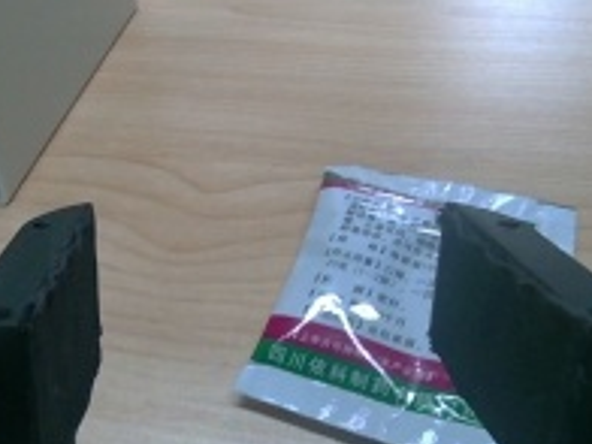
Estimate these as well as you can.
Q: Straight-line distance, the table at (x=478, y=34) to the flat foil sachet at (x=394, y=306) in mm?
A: 132 mm
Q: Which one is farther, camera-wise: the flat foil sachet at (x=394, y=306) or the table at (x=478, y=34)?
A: The table
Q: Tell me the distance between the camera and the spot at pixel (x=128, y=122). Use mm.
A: 238 mm
